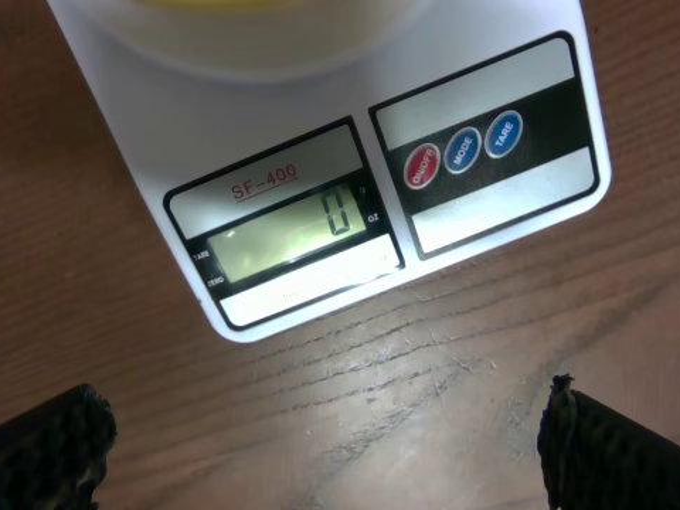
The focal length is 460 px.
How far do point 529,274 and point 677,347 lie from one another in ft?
0.242

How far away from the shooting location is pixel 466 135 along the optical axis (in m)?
0.152

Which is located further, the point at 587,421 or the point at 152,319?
the point at 152,319

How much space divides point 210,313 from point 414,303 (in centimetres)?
7.9

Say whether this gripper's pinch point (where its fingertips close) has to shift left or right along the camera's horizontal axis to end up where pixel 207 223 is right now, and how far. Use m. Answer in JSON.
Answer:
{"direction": "left", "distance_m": 0.041}

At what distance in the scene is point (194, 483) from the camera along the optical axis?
0.649ft

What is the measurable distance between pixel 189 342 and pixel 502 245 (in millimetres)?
130

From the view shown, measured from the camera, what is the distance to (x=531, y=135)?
15.4 centimetres

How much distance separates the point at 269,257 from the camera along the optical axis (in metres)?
0.160

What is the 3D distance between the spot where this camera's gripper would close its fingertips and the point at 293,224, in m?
0.077

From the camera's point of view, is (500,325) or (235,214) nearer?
(235,214)

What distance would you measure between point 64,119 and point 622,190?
211 mm

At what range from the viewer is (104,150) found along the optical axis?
0.547 ft

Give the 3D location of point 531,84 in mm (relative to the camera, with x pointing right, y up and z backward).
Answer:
(62, 55, -149)

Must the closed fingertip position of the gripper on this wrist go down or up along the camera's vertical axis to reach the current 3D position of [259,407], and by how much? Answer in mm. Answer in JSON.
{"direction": "down", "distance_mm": 30}

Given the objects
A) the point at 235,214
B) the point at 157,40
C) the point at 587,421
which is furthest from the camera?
the point at 235,214

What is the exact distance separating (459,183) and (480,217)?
0.015 metres

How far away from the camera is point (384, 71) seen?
144 millimetres

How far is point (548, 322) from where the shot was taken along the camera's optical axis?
0.620ft

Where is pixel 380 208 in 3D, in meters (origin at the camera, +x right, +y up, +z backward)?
(0.014, 0.016, -0.158)

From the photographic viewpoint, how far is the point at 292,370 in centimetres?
18.9

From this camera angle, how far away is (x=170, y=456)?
0.638ft

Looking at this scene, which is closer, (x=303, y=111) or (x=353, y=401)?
(x=303, y=111)

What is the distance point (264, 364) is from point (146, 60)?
0.390ft

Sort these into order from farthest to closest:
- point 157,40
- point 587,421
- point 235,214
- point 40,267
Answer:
point 40,267 → point 235,214 → point 157,40 → point 587,421

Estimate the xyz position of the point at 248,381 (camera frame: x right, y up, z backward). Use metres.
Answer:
(-0.038, -0.052, -0.189)

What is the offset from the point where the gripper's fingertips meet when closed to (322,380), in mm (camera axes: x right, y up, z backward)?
(-4, -18, -95)
